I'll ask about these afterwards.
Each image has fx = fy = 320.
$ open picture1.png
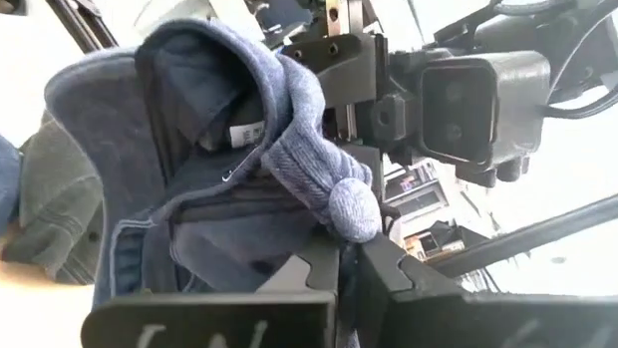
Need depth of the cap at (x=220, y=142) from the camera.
127 millimeters
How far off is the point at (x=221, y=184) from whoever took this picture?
119 millimeters
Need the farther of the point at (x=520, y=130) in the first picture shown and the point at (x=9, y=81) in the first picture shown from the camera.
The point at (x=9, y=81) in the first picture shown
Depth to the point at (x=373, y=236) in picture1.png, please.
86 millimeters
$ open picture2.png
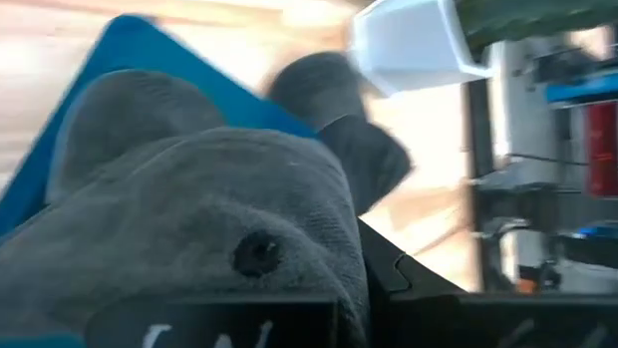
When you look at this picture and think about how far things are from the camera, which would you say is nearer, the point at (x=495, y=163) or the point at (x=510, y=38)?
The point at (x=510, y=38)
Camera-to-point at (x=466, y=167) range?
639 millimeters
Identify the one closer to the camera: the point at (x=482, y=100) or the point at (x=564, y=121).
The point at (x=482, y=100)
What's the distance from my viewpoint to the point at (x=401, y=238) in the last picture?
509 millimeters
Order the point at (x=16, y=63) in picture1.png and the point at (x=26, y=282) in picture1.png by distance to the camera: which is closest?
The point at (x=26, y=282) in picture1.png
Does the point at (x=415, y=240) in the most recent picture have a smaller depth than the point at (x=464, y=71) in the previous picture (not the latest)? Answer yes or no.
No
